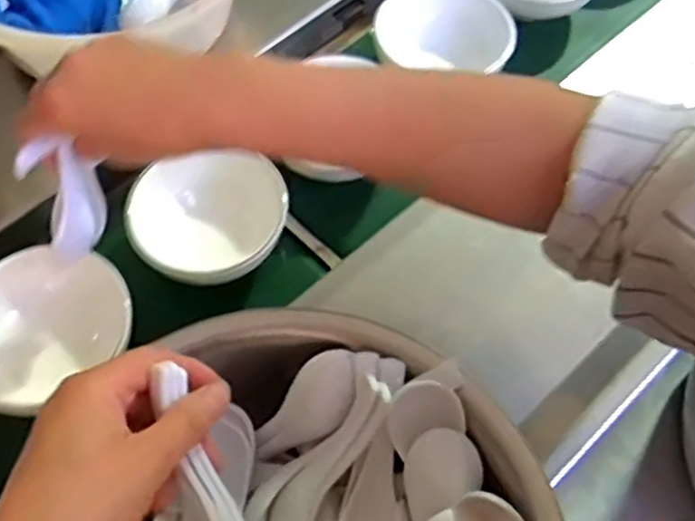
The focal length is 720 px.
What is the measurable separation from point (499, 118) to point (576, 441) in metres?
0.218

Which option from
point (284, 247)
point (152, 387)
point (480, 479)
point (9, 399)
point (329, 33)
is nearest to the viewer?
point (152, 387)

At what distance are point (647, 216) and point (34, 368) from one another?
39.9 cm

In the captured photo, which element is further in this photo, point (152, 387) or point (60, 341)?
point (60, 341)

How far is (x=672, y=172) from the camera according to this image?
0.300 metres

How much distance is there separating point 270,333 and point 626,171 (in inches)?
7.57

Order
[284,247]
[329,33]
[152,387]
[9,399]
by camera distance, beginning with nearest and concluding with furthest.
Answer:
[152,387]
[9,399]
[284,247]
[329,33]

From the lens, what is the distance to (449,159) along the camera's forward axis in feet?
1.111

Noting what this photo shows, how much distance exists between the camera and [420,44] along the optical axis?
652mm

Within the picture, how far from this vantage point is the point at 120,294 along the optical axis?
0.480m

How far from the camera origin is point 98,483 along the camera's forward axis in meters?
0.271

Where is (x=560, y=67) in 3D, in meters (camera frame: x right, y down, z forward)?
(0.190, -0.175, 0.666)

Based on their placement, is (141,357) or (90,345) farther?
(90,345)

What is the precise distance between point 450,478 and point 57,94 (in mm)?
272

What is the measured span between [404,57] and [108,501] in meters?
0.500

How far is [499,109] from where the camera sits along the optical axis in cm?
33.6

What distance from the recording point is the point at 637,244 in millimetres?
311

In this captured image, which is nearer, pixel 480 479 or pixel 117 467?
pixel 117 467

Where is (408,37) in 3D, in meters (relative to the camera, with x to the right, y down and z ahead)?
(0.053, -0.203, 0.653)

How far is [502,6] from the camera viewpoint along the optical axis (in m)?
0.612

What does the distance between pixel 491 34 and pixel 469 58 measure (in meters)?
0.027

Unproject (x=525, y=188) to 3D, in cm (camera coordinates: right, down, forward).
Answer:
(8.1, -3.4, 34.2)

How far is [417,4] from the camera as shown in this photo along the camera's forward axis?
0.640 m
